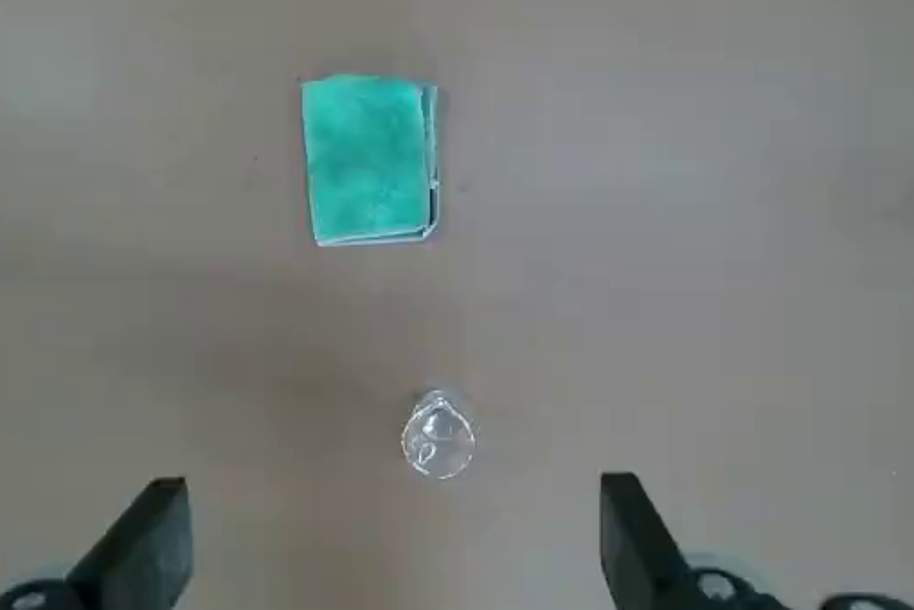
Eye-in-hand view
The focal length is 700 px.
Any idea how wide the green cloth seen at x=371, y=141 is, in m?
0.114 meters
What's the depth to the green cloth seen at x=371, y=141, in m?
0.618 meters
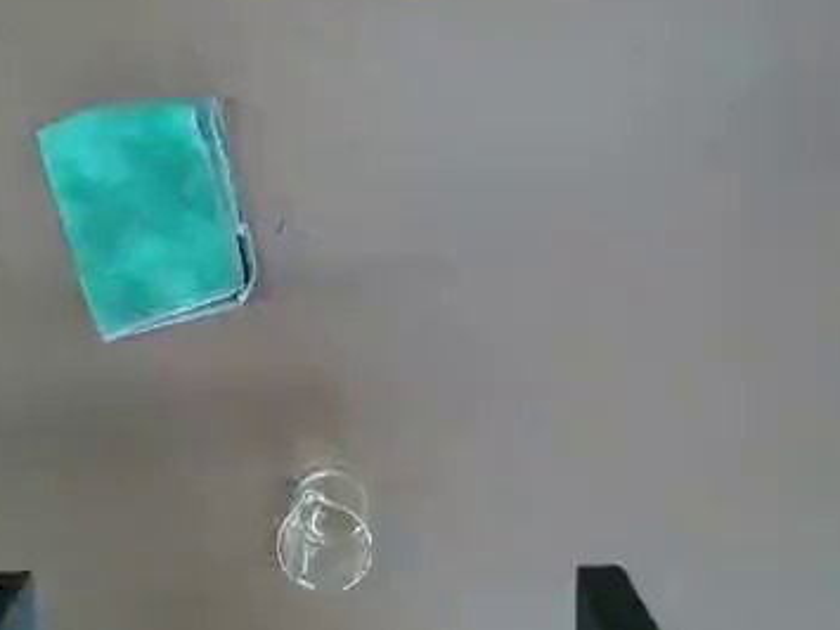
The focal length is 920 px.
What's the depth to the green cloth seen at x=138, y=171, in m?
0.596 meters
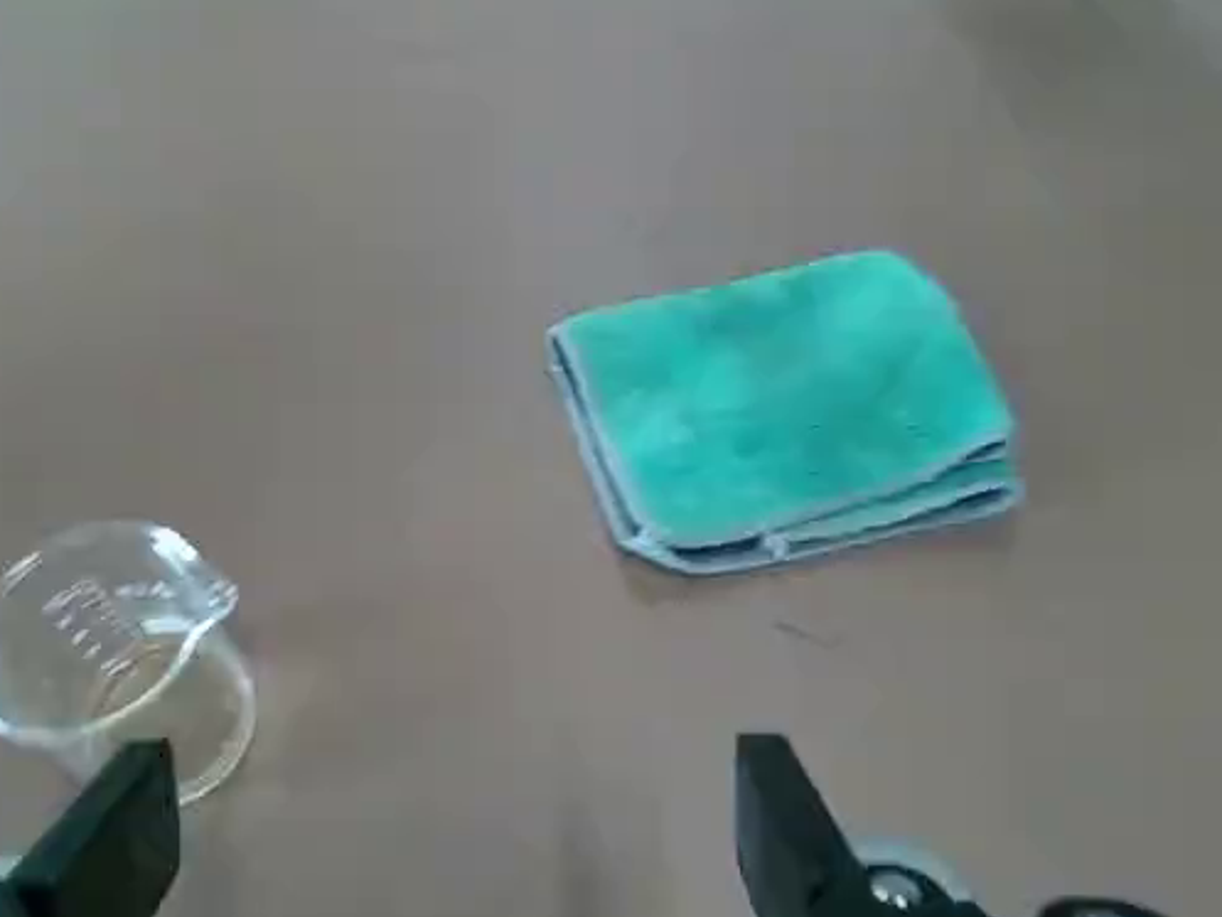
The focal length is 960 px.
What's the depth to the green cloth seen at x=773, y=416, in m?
0.341 meters
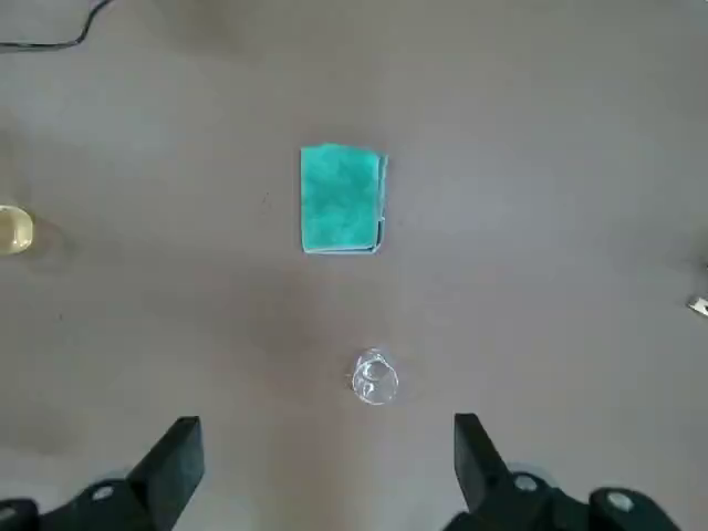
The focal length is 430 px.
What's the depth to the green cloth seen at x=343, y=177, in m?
0.587 meters
